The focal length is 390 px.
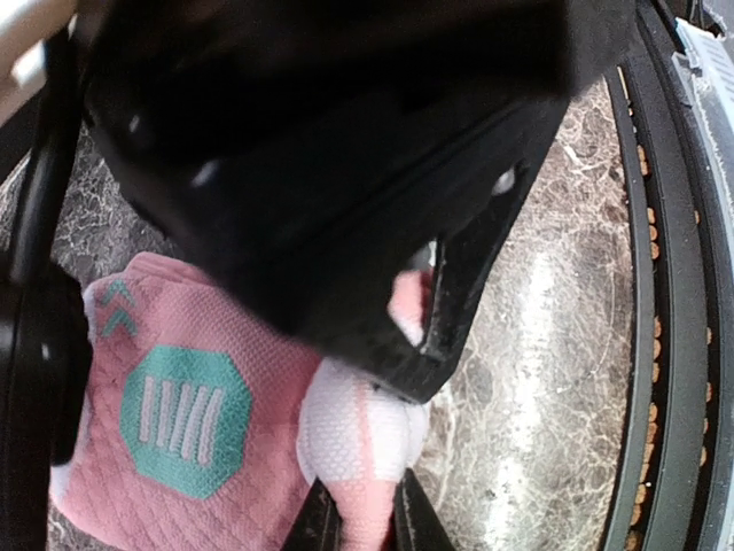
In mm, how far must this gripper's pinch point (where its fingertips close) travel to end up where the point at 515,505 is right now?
54

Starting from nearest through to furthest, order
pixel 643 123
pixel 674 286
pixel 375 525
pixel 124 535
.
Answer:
pixel 375 525 < pixel 124 535 < pixel 674 286 < pixel 643 123

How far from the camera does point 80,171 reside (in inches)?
7.02

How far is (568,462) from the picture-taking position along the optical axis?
0.106m

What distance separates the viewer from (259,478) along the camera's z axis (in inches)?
4.04

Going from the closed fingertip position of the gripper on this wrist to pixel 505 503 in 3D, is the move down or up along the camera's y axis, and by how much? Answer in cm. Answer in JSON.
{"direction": "down", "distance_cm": 1.9}

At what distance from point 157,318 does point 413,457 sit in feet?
0.323

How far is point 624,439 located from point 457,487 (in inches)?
2.42

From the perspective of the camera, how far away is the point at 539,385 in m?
0.117

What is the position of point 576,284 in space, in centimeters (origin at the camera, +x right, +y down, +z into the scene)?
(8.0, 0.3, 12.9)

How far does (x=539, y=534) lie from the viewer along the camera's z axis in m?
0.098

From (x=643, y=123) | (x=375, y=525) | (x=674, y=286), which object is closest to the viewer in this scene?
(x=375, y=525)

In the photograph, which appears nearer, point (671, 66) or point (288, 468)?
point (288, 468)

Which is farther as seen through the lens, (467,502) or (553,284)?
(553,284)

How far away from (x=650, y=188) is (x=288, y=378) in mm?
170

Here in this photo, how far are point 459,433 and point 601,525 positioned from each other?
0.063 meters

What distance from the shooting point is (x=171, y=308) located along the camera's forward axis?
0.128 meters

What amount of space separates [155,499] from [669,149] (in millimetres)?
265

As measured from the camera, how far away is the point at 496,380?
12.0cm

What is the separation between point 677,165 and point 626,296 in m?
0.085

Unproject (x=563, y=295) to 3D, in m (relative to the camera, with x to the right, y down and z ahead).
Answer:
(0.073, 0.007, 0.128)

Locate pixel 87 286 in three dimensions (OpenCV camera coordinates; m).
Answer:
(-0.121, 0.004, 0.148)

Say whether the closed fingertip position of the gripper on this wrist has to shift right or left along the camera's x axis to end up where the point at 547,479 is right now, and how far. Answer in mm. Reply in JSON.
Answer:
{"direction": "right", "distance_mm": 59}

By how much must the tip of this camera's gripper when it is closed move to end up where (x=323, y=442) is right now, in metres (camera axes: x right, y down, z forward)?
(-0.009, -0.016, -0.010)

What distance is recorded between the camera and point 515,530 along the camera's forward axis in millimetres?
100

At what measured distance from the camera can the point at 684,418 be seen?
0.104 meters

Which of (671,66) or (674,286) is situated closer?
(674,286)
